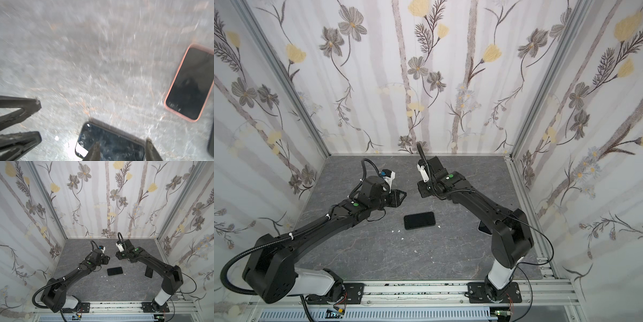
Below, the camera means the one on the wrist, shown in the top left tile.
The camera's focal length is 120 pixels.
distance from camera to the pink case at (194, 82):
10 inches
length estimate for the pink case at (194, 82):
6 inches
